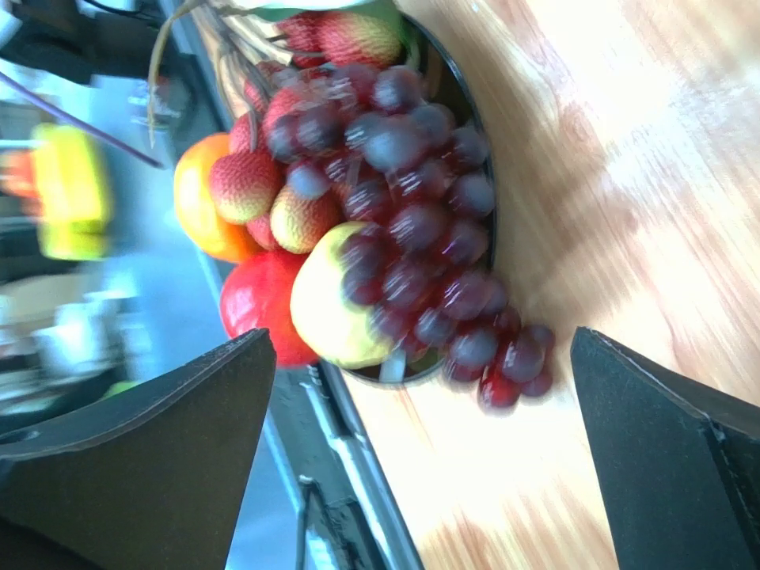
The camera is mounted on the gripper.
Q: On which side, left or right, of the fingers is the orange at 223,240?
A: Left, that's it.
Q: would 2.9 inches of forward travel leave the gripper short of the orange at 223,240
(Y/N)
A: Y
